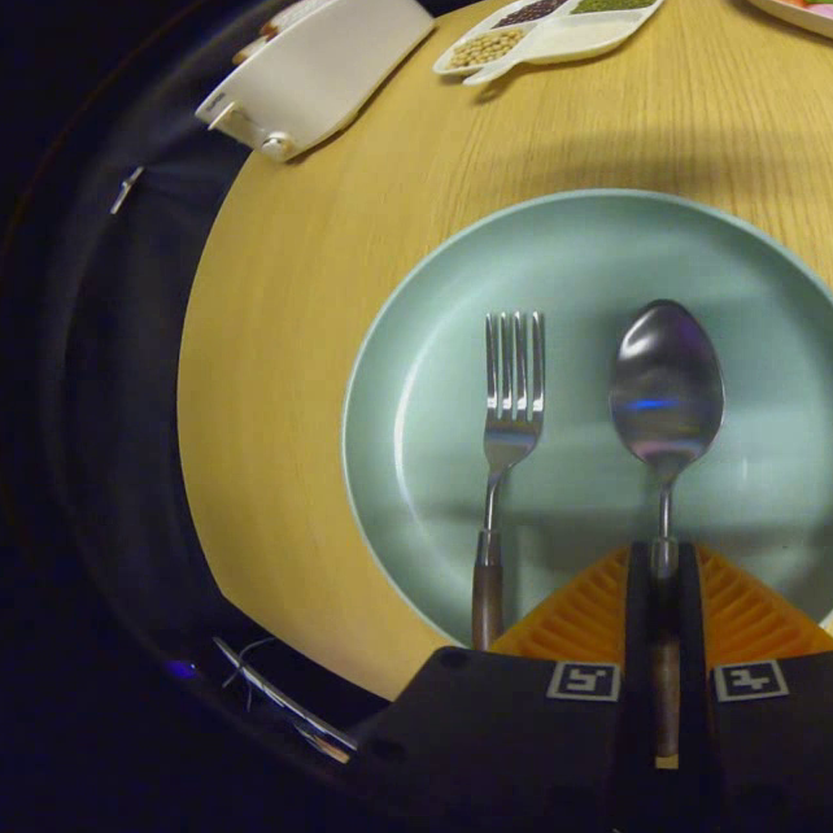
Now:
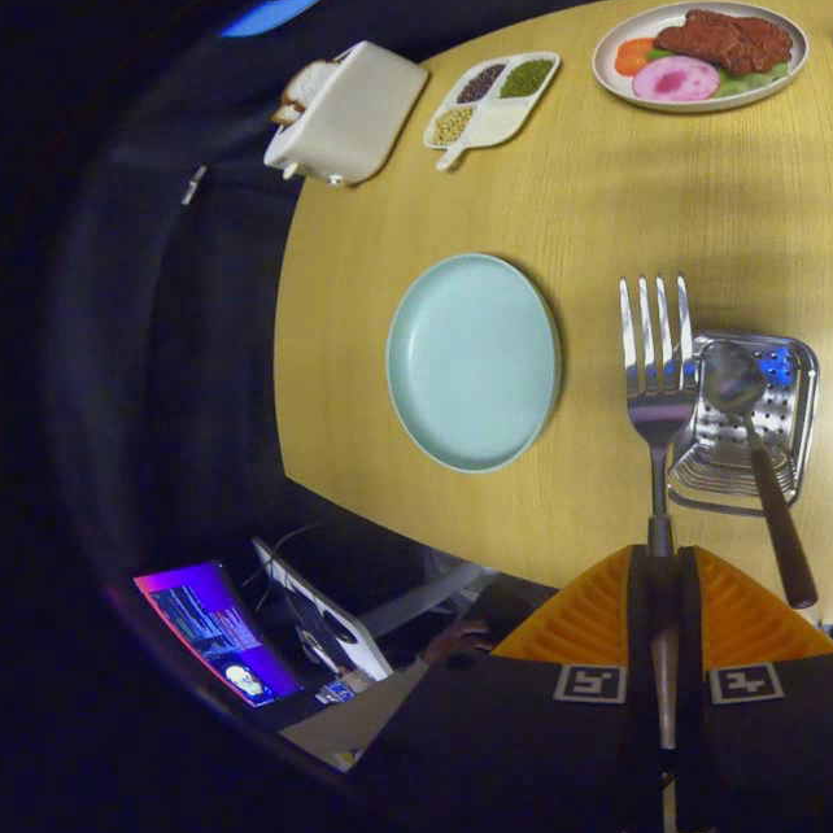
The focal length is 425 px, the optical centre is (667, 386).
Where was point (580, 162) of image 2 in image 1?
[759, 83]
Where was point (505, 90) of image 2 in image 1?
[582, 10]
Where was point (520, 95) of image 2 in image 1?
[615, 10]
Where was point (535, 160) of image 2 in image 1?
[665, 75]
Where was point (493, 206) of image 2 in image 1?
[588, 134]
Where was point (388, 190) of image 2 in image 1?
[357, 146]
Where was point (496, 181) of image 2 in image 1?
[586, 100]
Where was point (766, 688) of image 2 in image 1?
on the gripper
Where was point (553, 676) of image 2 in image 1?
on the gripper
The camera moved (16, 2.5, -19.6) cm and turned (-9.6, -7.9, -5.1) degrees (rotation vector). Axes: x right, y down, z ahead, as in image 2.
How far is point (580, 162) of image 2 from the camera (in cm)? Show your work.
Match in image 1: (759, 83)
Lens distortion: too large to triangulate
Depth ≈ 31.7 cm
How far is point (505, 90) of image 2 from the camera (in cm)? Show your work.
Match in image 1: (582, 10)
Lens distortion: too large to triangulate
Depth ≈ 31.8 cm
